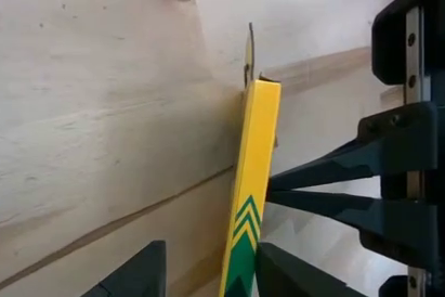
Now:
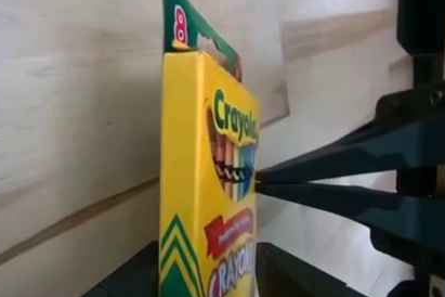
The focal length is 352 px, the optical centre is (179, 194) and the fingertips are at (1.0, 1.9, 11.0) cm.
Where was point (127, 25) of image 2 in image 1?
[129, 87]
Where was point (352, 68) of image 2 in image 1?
[341, 100]
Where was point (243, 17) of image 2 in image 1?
[233, 68]
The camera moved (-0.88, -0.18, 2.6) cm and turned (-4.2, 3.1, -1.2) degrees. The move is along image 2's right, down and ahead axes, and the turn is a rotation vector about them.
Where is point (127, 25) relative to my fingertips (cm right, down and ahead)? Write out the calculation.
Match in image 1: (129, 87)
Lens distortion: small
With the camera's turn undone = (129, 87) rotated by (4.2, -3.1, 1.2) degrees = (110, 56)
Parallax in y = 56 − 25 = 31 px
Pixels from centre = 56 − 194 = -138 px
Depth = (focal length × move down − pixels from centre × move ahead) ÷ parallax = (352 × (-0.18) − (-138) × 2.6) ÷ 31 = (-63.36 − (-358.8)) ÷ 31 = 295.44 ÷ 31 = 9.5 cm
Right of the camera = (x − centre x) × depth ÷ focal length = (127 − 179) × 9.5 ÷ 352 = -1.4 cm
Down from the camera = (y − centre y) × depth ÷ focal length = (25 − 194) × 9.5 ÷ 352 = -4.6 cm
Offset = (right, down, depth) − fingertips = (-1.4, -4.6, 9.5) − (1.0, 1.9, 11.0) = (-2.4, -6.5, -1.5) cm
Between the fingers? no
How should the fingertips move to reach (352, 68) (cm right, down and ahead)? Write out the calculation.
Match in image 1: (341, 100)
Lens distortion: small
With the camera's turn undone = (341, 100) rotated by (4.2, -3.1, 1.2) degrees = (324, 78)
Parallax in x = 324 − 352 = -28 px
Pixels from centre = 324 − 179 = 145 px
Depth = (focal length × move right − pixels from centre × move ahead) ÷ parallax = (352 × (-0.88) − 145 × 2.6) ÷ (-28) = (-309.76 − 377) ÷ (-28) = -686.76 ÷ (-28) = 24.5 cm
Right of the camera ≈ 12.2 cm
Down from the camera ≈ -8.8 cm
Offset = (right, down, depth) − fingertips = (12.2, -8.8, 24.5) − (1.0, 1.9, 11.0) = (11.2, -10.7, 13.5) cm
Between the fingers? no
